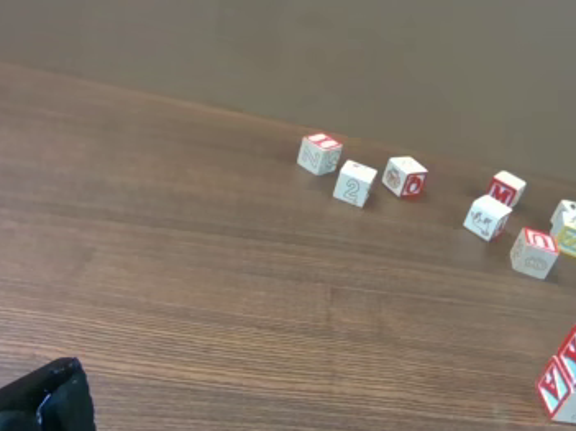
<question>Sweeping your eyes across this photo in one direction, from which side, left or right, should you start so that the small pale cube seen at <535, 251> is seen before the pale wooden cube seen at <356, 177>?</question>
<answer>right</answer>
<question>Which image half, right or left, should the arm drop a lid in so it is on the other side from the small pale cube seen at <535, 251>?</question>
<answer>left</answer>
<question>From the camera's view, which way should the pale wooden cube seen at <356, 177> be slid if it is meant to get closer to the yellow-printed cube seen at <571, 230> sideways: right or left?</question>
<answer>right</answer>
